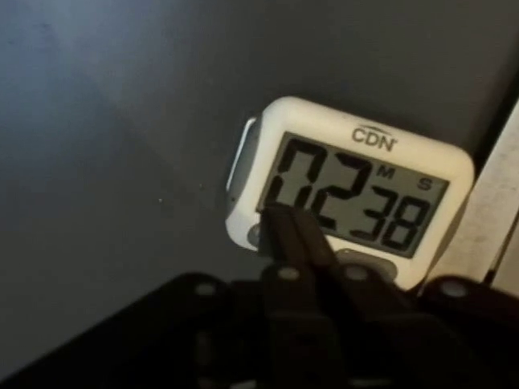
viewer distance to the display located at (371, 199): 22 cm.
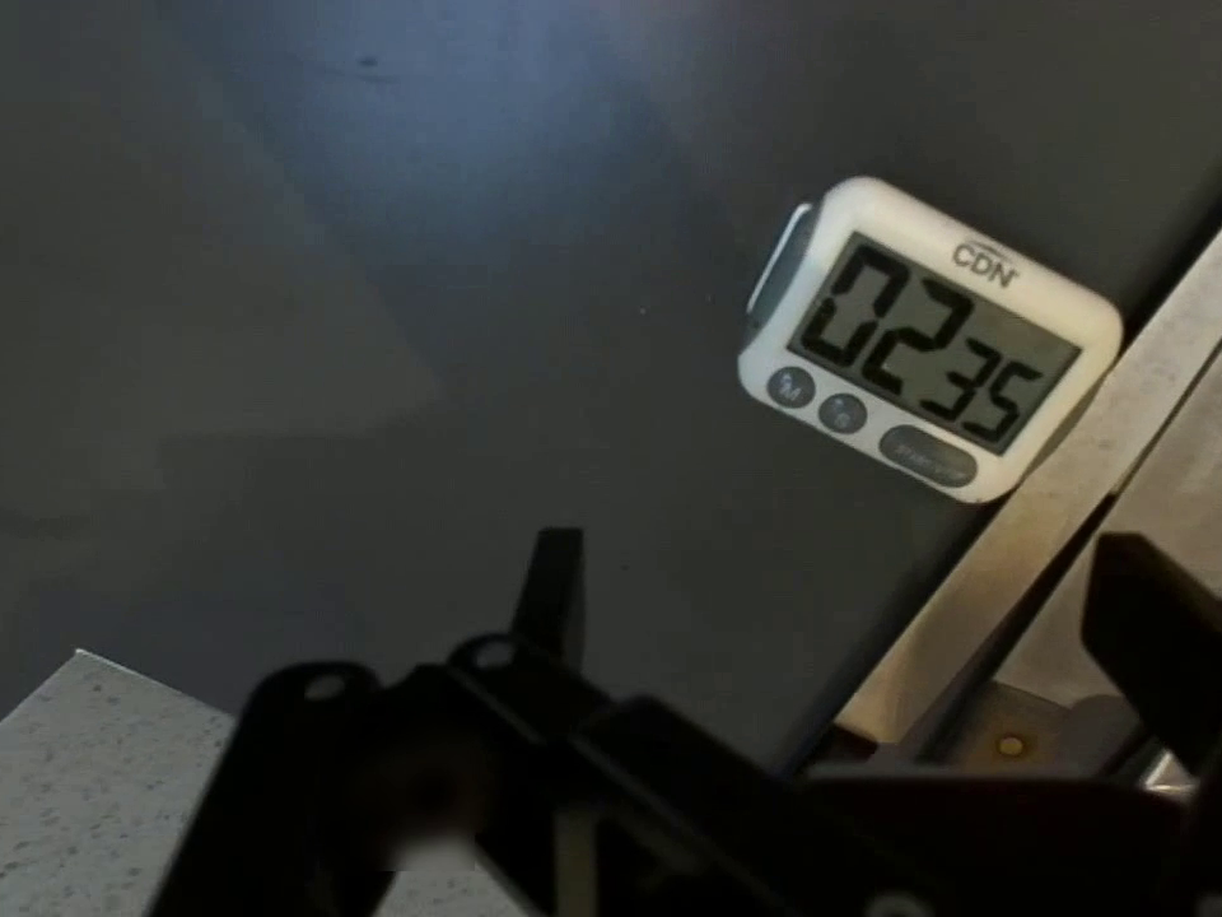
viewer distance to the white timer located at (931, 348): 23 cm.
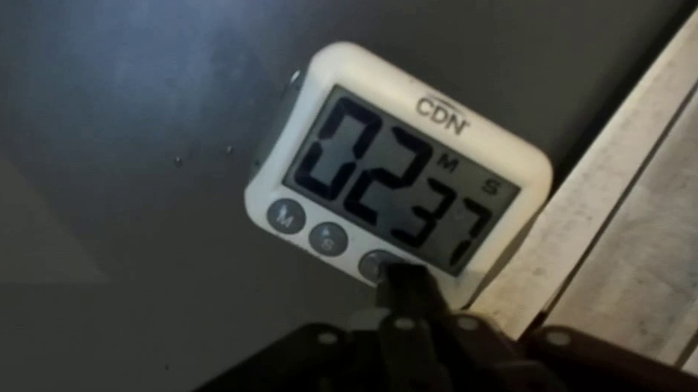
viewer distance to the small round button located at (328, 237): 17 cm.
